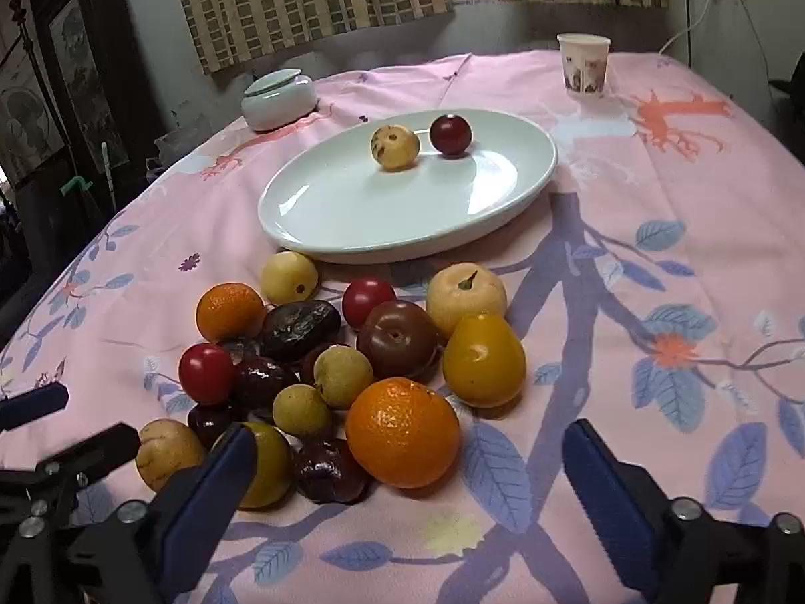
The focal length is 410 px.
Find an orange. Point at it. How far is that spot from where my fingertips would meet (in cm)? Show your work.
Where the fingertips would meet: at (414, 427), depth ≈ 12.9 cm
Orange: at (403, 405), depth ≈ 15.5 cm
Ahead = object depth - fingertip depth = 15.5 - 12.9 = 2.6 cm
Right of the fingertips ≈ -0.4 cm
Down from the fingertips ≈ -0.2 cm
Straight-line distance = sqrt(ahead^2 + right^2 + down^2) = sqrt(2.6^2 + (-0.4)^2 + (-0.2)^2) = 2.6 cm
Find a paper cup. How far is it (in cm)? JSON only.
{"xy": [582, 62], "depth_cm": 42.4}
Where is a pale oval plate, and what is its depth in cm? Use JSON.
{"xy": [350, 211], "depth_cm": 34.1}
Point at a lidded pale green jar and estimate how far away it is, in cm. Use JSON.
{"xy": [278, 99], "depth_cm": 60.1}
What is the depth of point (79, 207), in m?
1.462
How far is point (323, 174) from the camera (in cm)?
39.4
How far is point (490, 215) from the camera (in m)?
0.242
